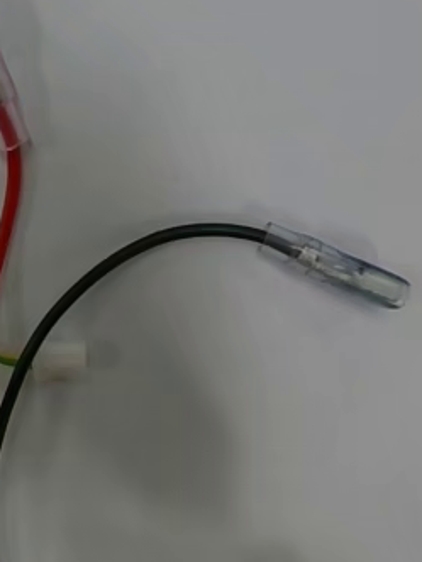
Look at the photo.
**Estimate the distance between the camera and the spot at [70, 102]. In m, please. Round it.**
0.09

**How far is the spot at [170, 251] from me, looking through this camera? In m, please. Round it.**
0.10

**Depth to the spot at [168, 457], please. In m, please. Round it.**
0.11

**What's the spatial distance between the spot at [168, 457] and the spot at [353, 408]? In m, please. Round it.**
0.03

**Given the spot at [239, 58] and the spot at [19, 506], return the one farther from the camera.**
spot at [19, 506]

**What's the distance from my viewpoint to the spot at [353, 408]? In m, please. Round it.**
0.11

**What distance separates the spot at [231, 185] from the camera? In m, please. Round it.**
0.10

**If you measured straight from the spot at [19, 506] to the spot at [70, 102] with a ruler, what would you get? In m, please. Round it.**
0.07

